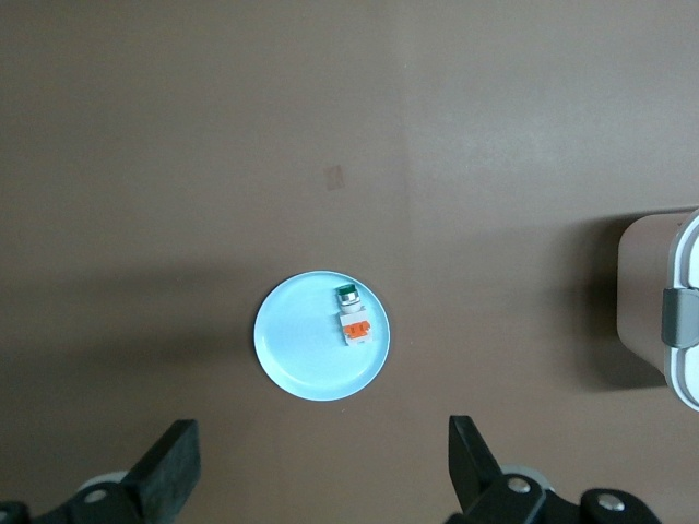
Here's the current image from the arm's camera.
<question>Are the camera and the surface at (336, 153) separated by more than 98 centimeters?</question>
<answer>Nope</answer>
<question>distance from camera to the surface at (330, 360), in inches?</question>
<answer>23.4 inches</answer>
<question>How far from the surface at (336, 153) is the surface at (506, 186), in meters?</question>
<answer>0.230 meters</answer>
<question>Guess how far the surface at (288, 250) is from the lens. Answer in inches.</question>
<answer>22.5 inches</answer>
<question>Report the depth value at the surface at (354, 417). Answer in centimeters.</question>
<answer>61.2 centimeters</answer>
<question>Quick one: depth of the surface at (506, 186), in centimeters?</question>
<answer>56.6 centimeters</answer>
